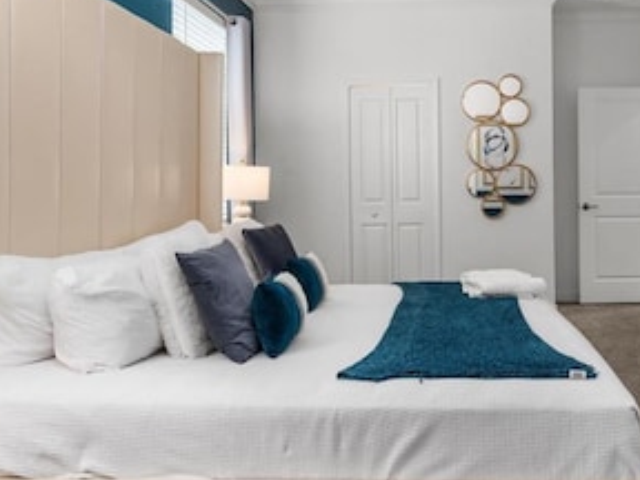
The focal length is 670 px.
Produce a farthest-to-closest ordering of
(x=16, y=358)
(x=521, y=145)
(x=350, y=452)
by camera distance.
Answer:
(x=521, y=145)
(x=16, y=358)
(x=350, y=452)

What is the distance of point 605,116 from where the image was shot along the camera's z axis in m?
5.31

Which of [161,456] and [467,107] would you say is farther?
[467,107]

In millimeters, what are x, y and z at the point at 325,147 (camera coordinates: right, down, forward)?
(66, -750, 5373)

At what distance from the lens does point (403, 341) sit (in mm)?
2221

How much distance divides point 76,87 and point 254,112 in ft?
9.61

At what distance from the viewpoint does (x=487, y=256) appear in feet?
16.7

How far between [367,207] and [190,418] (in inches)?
144

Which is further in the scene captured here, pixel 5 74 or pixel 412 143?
pixel 412 143

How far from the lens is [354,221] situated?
17.6 ft

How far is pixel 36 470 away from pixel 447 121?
3982 millimetres

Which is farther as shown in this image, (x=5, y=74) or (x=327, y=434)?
(x=5, y=74)

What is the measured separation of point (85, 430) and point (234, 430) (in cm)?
38

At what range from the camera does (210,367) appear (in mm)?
2032

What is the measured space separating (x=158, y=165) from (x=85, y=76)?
71cm

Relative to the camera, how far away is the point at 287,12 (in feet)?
17.5

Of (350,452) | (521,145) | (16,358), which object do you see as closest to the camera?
(350,452)

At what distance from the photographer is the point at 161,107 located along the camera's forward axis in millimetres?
3254

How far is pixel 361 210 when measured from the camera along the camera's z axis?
17.5 ft

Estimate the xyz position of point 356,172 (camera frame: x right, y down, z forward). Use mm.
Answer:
(313, -552, 5340)

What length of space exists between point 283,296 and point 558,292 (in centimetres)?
405

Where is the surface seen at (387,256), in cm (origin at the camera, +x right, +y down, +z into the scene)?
(56, 12, 531)

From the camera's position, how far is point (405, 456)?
1726 mm
